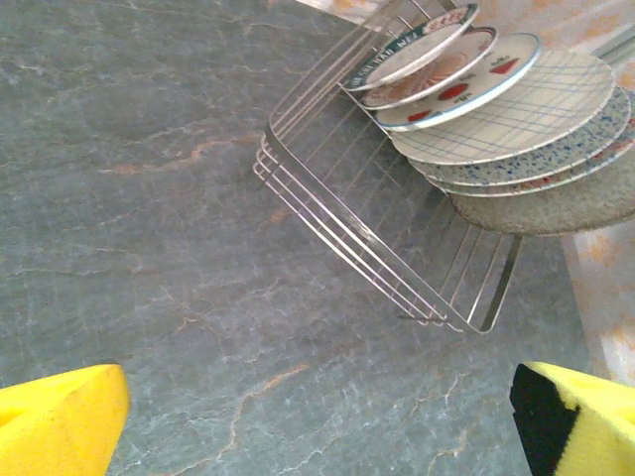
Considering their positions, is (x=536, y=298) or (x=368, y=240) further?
(x=536, y=298)

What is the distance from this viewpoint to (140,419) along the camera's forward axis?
0.33 metres

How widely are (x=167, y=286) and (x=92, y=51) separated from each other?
0.26 m

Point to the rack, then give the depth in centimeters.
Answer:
[337,218], 38.8 centimeters

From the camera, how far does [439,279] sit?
1.774 ft

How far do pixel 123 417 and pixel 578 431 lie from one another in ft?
0.32

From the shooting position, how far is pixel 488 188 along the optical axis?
17.30 inches

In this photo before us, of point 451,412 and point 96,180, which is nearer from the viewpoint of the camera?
point 96,180

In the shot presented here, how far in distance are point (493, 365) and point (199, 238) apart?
433 mm

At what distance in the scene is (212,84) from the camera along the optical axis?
46.2 cm

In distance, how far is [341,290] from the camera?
46.4cm

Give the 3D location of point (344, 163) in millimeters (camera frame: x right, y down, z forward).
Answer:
(43, -101, 521)

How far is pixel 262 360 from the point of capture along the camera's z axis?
39.7 centimetres

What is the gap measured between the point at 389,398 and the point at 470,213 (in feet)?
0.84

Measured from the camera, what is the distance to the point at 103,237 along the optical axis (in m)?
0.36

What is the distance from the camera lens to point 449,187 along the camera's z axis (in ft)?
1.55

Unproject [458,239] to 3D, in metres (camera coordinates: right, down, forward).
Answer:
(0.218, 0.001, 0.581)

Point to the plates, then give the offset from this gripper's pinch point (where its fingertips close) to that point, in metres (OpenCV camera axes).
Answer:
(516, 109), offset (0.242, -0.189, 0.368)

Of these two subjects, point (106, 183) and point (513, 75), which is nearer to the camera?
point (106, 183)
